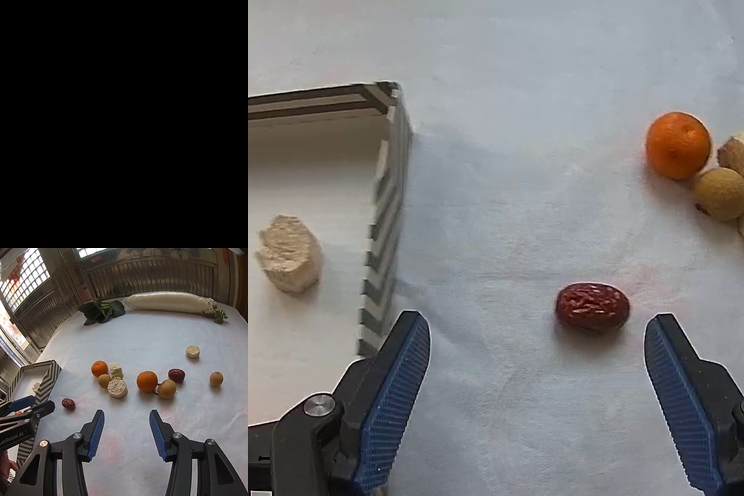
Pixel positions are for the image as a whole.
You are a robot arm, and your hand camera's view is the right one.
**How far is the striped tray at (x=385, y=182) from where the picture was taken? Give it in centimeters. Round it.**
17cm

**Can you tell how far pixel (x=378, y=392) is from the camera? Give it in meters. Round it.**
0.09m

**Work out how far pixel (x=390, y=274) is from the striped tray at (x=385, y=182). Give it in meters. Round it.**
0.04m

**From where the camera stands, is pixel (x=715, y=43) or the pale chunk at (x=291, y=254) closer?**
the pale chunk at (x=291, y=254)

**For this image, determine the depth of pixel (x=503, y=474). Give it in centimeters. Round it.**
15cm

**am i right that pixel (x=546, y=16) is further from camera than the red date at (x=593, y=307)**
yes

